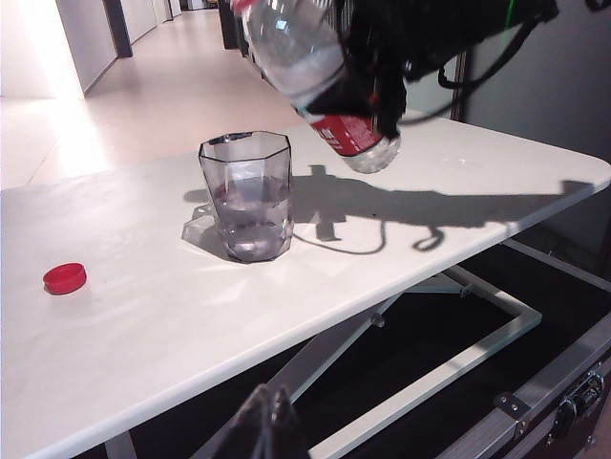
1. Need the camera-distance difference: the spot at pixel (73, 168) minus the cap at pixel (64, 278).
The spot at pixel (73, 168) is more remote from the camera than the cap at pixel (64, 278) by 2256 millimeters.
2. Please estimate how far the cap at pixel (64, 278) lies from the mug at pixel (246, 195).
The 3D distance between the cap at pixel (64, 278) and the mug at pixel (246, 195) comes to 174 millimeters.
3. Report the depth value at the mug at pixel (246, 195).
As far as I can tell, the mug at pixel (246, 195) is 370 millimeters from the camera.
